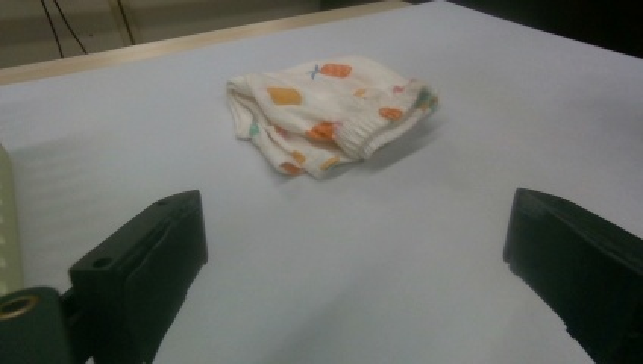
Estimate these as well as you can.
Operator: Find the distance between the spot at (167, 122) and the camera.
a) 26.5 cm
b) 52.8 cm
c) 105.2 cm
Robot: a)
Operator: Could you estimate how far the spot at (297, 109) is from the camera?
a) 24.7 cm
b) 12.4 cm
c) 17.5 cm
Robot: a)
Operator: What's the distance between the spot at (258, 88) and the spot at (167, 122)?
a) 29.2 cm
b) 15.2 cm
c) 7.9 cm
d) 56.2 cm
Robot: c)
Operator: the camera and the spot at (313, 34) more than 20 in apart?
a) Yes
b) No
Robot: b)
